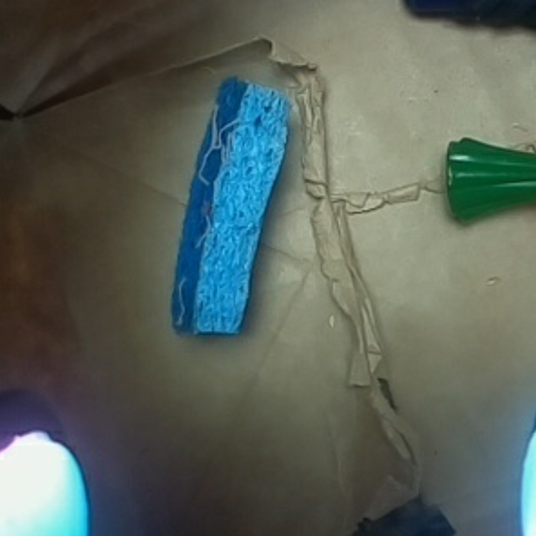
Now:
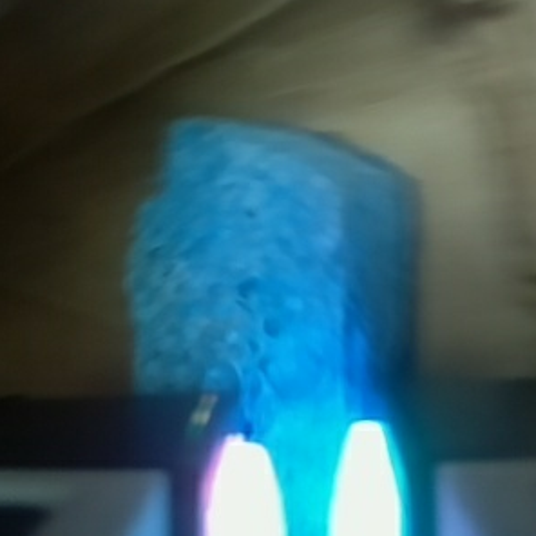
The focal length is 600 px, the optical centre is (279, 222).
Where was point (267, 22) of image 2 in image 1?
[239, 47]
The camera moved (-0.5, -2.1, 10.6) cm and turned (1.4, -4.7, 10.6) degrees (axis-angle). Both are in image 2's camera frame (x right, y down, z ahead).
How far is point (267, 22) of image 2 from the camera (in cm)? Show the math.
Same point in image 1: (239, 47)
Lens distortion: small
Without the rotation = (239, 47) rotated by (-1.4, 4.7, -10.6) degrees = (258, 69)
Disparity in y = 69 − 22 = 47 px
Pixels from centre = 69 − 222 = -153 px
Depth = (focal length × move down − pixels from centre × move ahead) ÷ disparity = (600 × (-2.1) − (-153) × 10.6) ÷ 47 = (-1260 − (-1621.8)) ÷ 47 = 361.8 ÷ 47 = 7.7 cm
